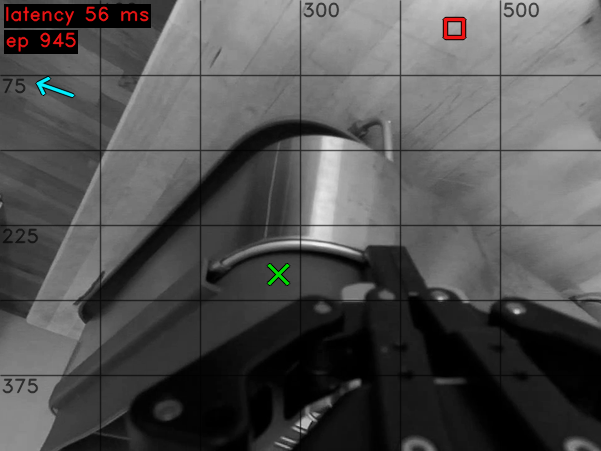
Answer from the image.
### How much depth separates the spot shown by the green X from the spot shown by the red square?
60 mm.

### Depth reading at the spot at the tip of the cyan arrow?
1366 mm.

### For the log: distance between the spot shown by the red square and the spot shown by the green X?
153 mm.

